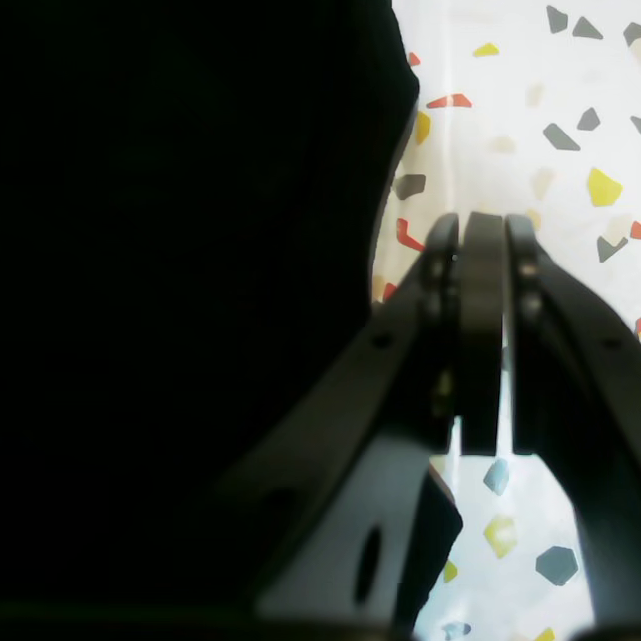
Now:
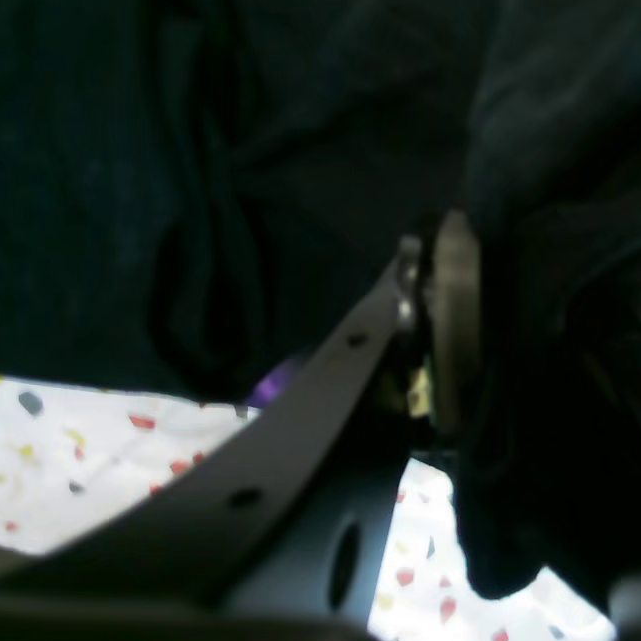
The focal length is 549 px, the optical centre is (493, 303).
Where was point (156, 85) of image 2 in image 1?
out of view
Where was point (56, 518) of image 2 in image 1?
out of view
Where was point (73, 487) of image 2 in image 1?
out of view
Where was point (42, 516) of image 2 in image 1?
out of view
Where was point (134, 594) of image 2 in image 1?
on the gripper
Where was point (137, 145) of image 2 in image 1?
out of view
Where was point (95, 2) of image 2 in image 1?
out of view
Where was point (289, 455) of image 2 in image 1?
on the gripper
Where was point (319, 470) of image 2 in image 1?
on the gripper
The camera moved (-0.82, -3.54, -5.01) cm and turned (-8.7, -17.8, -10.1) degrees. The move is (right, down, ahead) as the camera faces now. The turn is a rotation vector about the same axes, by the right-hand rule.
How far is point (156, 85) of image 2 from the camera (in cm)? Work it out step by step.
Same point in image 1: out of view, so can't triangulate
Estimated depth ~ 19.6 cm
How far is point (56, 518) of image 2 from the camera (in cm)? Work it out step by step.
Same point in image 1: out of view, so can't triangulate
Estimated depth ~ 28.0 cm
